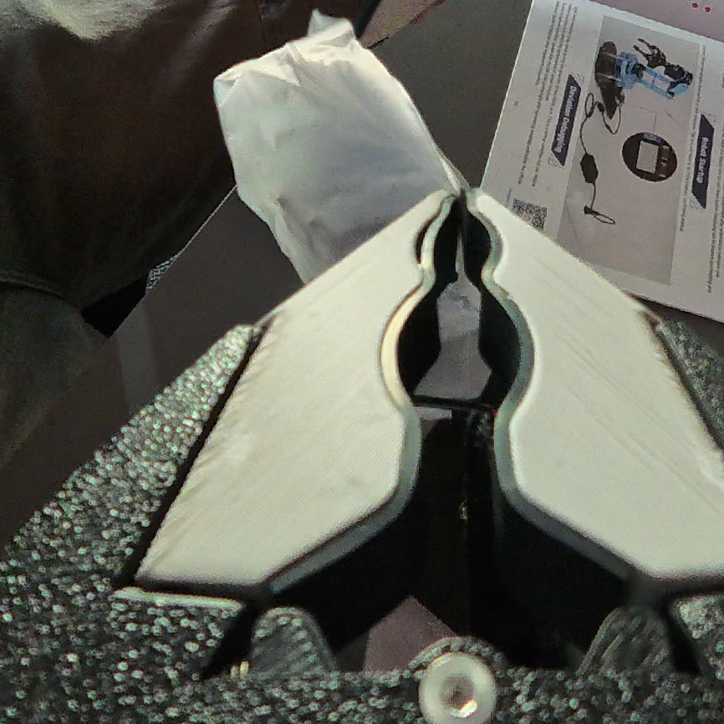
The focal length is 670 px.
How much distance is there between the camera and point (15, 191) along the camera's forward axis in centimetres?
46.7

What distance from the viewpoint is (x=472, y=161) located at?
37.4 cm

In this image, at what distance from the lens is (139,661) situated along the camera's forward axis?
0.215 feet

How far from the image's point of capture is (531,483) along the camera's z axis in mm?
73

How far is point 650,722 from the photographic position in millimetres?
51

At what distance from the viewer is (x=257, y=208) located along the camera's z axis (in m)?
0.19

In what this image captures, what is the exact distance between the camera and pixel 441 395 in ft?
1.01
